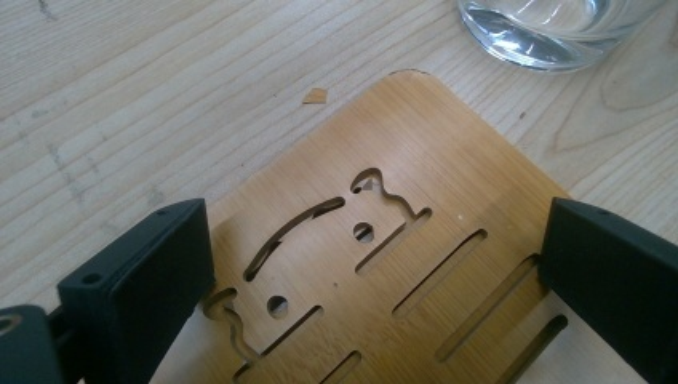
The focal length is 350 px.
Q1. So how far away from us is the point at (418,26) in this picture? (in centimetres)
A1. 13.6

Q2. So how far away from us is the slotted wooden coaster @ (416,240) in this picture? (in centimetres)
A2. 10.0

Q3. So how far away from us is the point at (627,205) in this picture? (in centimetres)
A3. 11.3

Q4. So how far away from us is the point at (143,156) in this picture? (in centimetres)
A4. 11.8

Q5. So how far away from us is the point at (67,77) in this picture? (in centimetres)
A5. 12.9

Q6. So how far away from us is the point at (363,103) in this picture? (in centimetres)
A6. 11.5

